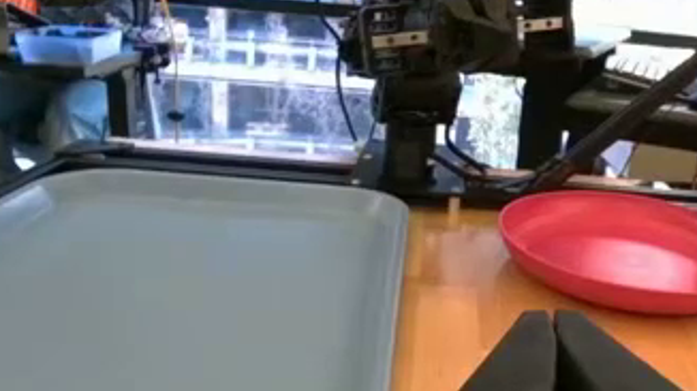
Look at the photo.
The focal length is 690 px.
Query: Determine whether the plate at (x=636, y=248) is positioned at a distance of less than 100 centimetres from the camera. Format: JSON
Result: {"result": true}
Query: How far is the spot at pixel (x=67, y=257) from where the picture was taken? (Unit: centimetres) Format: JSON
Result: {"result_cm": 60.1}
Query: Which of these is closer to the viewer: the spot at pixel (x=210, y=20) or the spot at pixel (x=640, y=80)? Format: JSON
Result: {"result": "spot at pixel (x=640, y=80)"}
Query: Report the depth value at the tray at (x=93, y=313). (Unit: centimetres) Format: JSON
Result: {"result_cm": 51.4}
